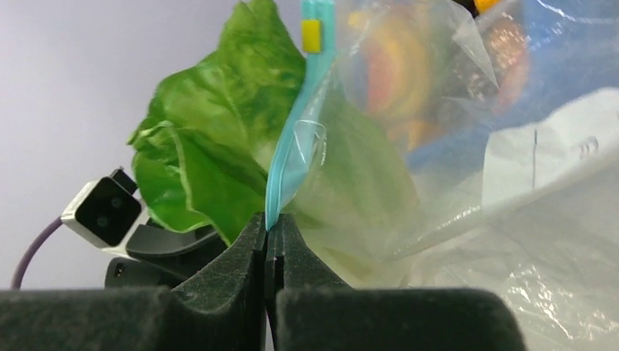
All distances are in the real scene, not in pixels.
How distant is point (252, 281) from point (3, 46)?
27.95 inches

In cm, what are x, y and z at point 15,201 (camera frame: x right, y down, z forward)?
(-48.6, 4.3, 61.4)

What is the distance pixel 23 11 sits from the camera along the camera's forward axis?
57.4cm

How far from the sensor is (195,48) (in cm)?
65.6

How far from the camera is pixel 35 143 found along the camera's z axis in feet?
1.996

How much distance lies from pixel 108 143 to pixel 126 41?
0.171 meters

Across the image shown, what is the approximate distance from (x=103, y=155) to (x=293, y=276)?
65.8 centimetres

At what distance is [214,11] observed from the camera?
65.5 cm

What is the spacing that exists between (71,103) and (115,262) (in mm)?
408

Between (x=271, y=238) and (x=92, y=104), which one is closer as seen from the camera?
(x=271, y=238)

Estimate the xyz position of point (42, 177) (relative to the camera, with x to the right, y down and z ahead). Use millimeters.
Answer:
(-444, 3, 619)

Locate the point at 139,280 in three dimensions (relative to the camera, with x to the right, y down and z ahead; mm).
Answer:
(-144, 89, 322)

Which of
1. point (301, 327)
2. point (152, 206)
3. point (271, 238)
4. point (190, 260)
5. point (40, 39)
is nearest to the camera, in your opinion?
point (301, 327)

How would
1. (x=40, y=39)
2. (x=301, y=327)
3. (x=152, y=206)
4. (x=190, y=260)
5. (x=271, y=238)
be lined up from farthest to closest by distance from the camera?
(x=40, y=39) > (x=190, y=260) > (x=152, y=206) > (x=271, y=238) > (x=301, y=327)

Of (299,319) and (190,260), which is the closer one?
(299,319)

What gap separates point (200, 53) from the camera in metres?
0.659

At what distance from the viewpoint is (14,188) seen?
610 mm

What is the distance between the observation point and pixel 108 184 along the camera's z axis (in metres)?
0.284

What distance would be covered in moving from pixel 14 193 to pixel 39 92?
0.171 meters

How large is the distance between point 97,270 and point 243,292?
71.2cm

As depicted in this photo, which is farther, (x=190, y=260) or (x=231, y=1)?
(x=231, y=1)

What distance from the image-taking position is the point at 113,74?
626 millimetres

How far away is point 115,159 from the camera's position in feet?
2.123
